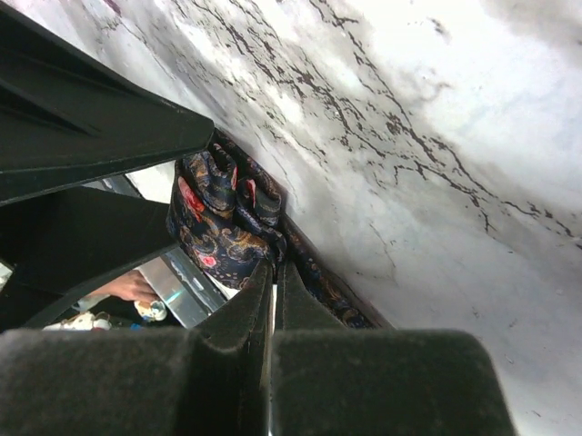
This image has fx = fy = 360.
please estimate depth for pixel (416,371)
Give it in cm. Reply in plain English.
Roughly 3.2 cm from the viewpoint.
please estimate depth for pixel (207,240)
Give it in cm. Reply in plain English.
Roughly 14.3 cm from the viewpoint.
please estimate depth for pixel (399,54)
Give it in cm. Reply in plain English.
Roughly 7.0 cm from the viewpoint.
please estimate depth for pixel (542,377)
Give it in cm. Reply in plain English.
Roughly 9.2 cm from the viewpoint.
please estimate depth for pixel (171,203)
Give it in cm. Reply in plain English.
Roughly 15.6 cm from the viewpoint.
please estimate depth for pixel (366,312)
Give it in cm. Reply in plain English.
Roughly 14.2 cm from the viewpoint.
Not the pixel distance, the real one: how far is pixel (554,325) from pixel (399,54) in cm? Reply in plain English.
Looks like 6.9 cm.
